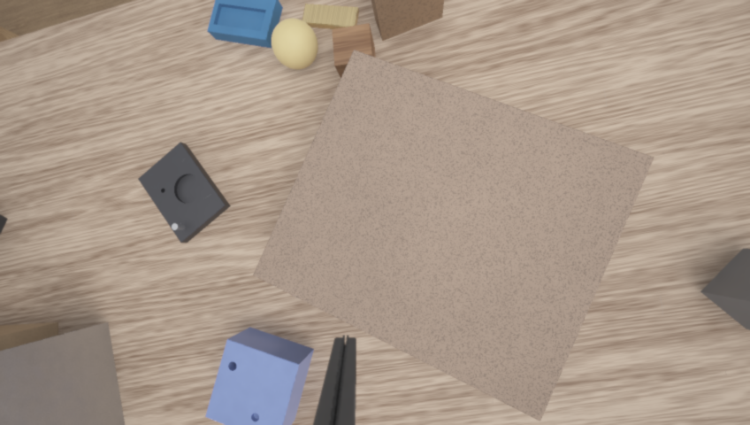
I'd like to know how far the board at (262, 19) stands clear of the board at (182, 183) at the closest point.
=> 12 centimeters
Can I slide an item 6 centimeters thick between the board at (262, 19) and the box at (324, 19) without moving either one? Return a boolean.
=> False
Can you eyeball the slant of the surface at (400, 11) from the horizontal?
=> 90 deg
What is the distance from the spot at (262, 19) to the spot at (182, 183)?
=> 18 centimeters
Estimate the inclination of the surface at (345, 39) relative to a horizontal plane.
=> 0 deg
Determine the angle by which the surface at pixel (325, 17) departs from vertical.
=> 90 deg
